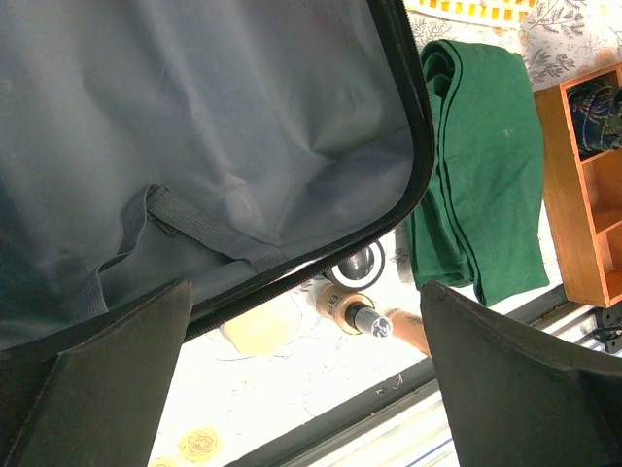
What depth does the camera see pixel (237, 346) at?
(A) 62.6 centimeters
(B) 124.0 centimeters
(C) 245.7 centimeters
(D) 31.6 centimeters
D
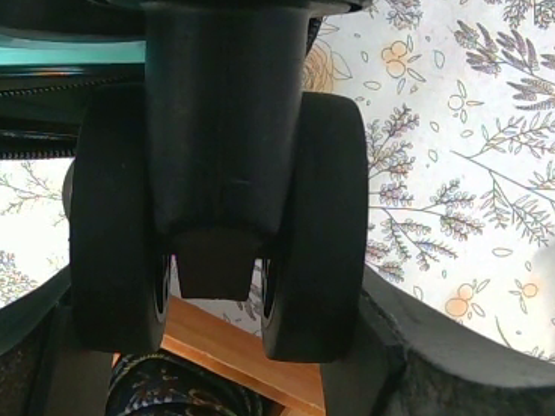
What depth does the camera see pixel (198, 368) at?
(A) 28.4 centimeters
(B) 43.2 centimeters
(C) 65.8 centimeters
A
